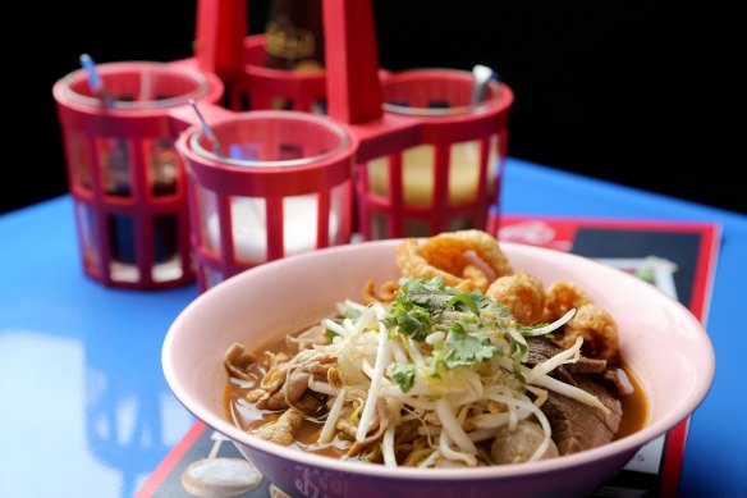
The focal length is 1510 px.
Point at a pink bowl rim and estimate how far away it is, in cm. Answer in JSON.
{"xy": [449, 474], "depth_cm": 44.5}
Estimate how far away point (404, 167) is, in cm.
68.5
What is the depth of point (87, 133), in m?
0.662
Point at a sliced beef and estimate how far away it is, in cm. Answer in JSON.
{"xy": [582, 416], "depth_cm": 49.7}
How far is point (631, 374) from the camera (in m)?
0.545
